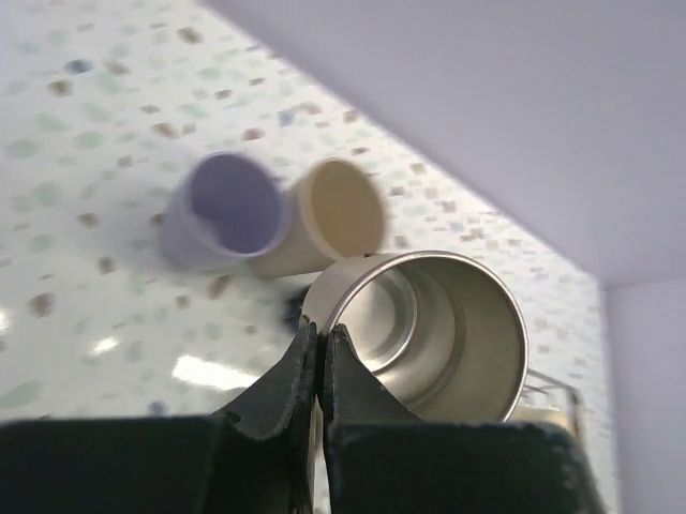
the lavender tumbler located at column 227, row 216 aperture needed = 91 mm
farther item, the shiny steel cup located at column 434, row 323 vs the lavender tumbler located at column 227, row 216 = the lavender tumbler
